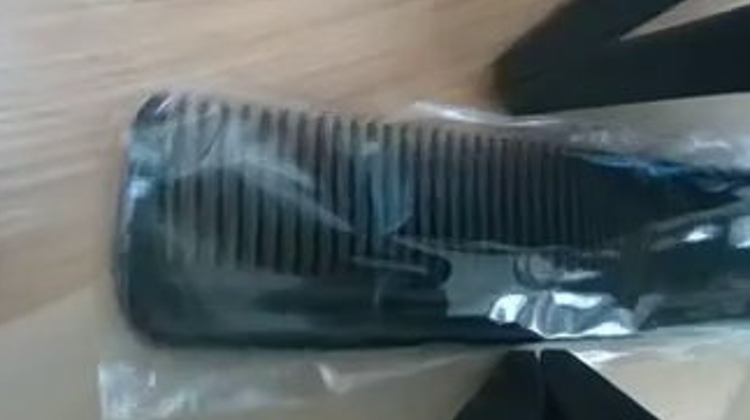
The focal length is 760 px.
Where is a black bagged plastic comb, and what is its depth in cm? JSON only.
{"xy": [328, 230], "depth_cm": 11.0}
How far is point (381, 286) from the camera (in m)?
0.11
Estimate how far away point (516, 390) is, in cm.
9.0
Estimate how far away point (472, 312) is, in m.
0.12
